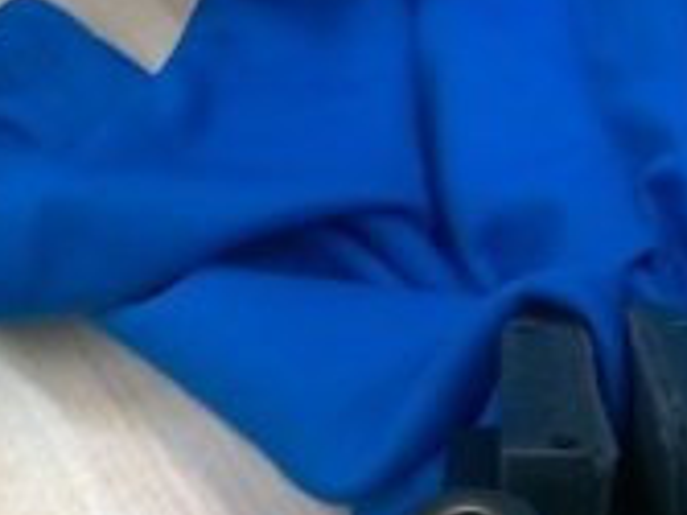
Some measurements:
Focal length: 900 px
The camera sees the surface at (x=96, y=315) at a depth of 14.4 centimeters.
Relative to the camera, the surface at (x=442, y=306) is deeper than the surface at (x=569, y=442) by 5.6 centimeters.
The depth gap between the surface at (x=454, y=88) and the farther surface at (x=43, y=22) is 4.3 centimeters.
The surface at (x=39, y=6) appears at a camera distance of 19.8 centimeters.
